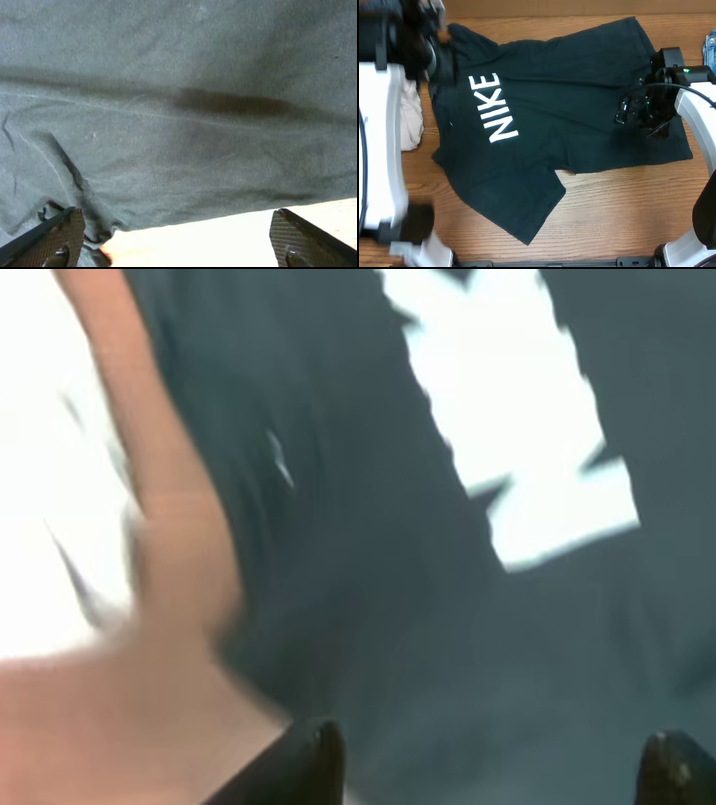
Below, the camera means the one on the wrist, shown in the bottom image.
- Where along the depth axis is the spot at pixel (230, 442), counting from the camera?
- That's 40.9 centimeters.
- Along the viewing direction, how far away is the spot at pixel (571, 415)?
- Close to 39.2 centimeters.
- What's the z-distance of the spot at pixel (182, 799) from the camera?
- 43.6 centimeters, roughly.
